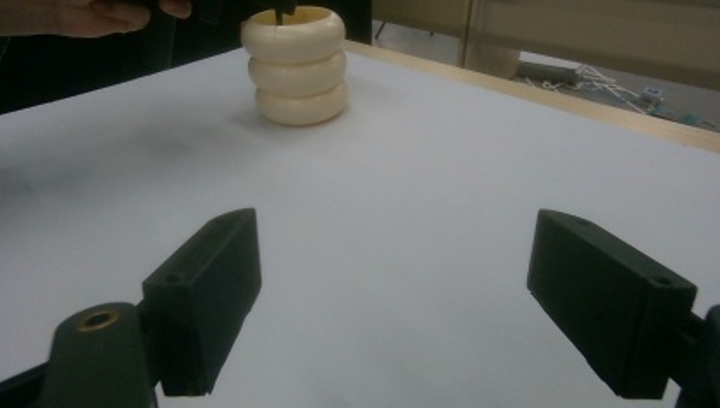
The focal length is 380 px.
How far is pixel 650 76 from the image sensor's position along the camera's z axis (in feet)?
4.267

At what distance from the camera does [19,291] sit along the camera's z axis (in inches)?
9.20

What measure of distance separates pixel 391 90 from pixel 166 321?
42.9 centimetres

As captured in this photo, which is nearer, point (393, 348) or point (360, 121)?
point (393, 348)

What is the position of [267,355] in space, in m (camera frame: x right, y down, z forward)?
(-0.049, 0.080, 0.197)

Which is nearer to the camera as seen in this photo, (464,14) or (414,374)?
(414,374)

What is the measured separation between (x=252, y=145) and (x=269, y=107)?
0.049 metres

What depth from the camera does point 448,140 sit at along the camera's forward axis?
36.2 cm

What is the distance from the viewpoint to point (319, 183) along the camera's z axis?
313mm

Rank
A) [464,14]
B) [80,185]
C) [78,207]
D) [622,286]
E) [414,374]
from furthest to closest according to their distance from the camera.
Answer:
[464,14], [80,185], [78,207], [414,374], [622,286]

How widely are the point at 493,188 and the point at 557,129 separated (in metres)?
0.128

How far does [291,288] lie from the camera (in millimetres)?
231

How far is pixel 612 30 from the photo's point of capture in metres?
1.315

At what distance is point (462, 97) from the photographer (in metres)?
0.436

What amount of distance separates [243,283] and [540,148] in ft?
1.091

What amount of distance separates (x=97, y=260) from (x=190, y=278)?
242 mm

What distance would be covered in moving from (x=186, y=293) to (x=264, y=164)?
0.287 m

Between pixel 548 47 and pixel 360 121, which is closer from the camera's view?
pixel 360 121

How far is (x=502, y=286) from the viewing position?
0.228m

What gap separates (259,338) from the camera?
0.205 metres

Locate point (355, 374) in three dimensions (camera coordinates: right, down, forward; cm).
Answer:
(-0.2, 8.6, 18.8)

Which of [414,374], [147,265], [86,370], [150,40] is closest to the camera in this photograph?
[86,370]

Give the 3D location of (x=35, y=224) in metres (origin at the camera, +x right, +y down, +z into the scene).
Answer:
(-0.249, 0.016, 0.283)
